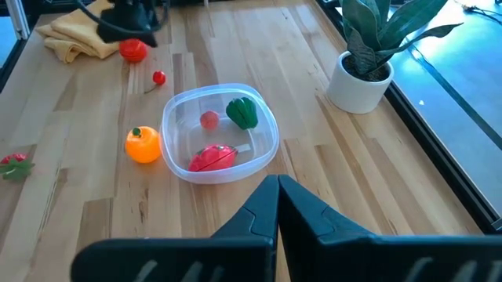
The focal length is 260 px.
does the gripper's pointing line pass within 0.03 meters of the green pepper @ (241, 108)
a) Yes
b) No
b

Robot, how far forward along the tool axis is the orange @ (143, 138) from your fingertips?
a) 0.14 meters
b) 0.25 meters
b

How far is the green pepper @ (241, 108) beyond where the jaws currently end, along the gripper axis?
a) 0.97 meters
b) 0.31 meters
c) 0.66 meters
d) 0.45 meters
b

